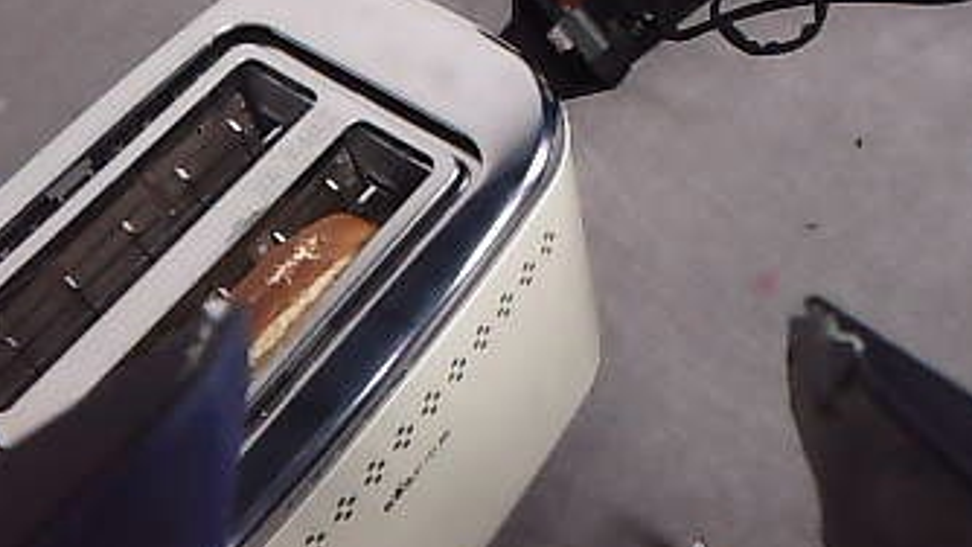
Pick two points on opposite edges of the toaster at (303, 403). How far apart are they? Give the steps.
True span: about 21.5 cm
Edge pixels: (3, 183), (486, 537)
Apparent span = sqrt((486 - 3)^2 + (537 - 183)^2) = 599 px
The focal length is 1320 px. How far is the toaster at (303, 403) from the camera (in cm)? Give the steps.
Depth = focal length * true span / apparent span = 1320 * 21.5 / 599 = 47.4 cm
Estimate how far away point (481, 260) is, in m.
0.409
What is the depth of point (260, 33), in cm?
47.7
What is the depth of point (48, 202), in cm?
44.4
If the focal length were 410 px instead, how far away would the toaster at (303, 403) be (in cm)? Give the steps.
Depth = focal length * true span / apparent span = 410 * 21.5 / 599 = 14.7 cm
